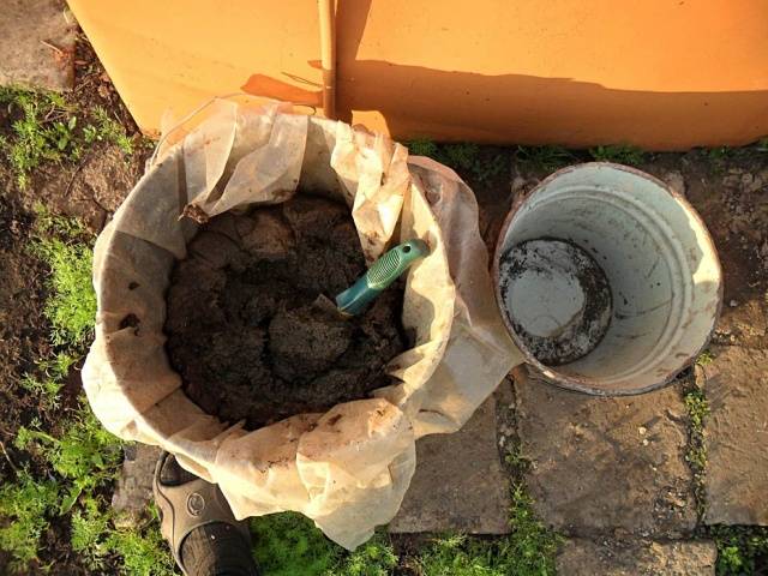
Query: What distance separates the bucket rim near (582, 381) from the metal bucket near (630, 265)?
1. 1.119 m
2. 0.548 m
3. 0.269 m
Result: 3
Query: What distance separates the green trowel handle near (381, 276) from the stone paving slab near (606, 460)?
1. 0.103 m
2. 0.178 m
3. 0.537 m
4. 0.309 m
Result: 3
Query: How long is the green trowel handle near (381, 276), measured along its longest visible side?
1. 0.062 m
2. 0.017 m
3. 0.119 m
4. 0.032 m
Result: 3
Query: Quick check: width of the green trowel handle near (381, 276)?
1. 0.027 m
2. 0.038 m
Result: 1
